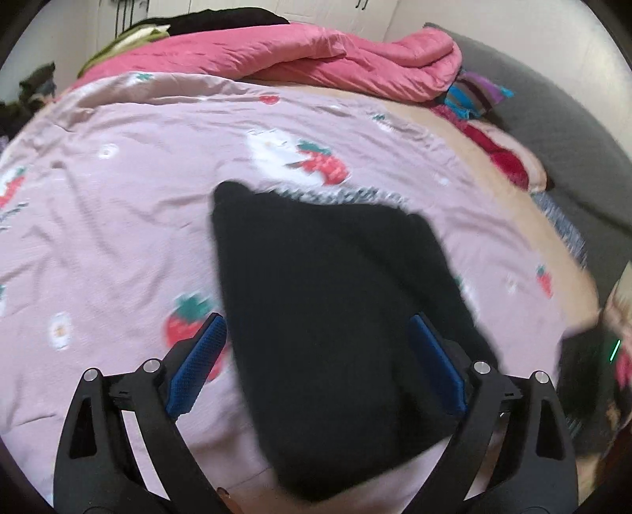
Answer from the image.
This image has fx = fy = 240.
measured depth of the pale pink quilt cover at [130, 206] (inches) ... 8
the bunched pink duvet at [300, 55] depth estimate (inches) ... 22
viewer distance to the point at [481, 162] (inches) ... 26
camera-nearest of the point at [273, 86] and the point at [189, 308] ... point at [189, 308]
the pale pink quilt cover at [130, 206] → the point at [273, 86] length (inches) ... 22
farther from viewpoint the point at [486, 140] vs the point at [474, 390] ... point at [486, 140]
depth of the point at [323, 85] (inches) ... 26
